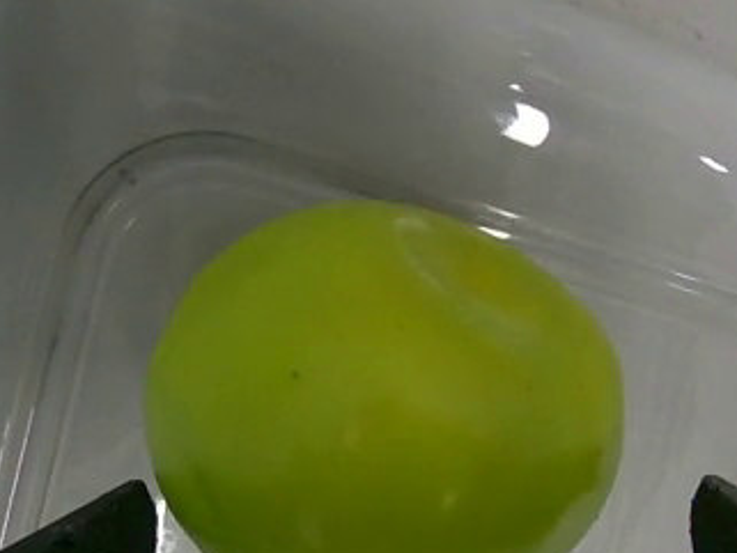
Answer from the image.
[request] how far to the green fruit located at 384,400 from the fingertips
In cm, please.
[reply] Something like 3.8 cm.
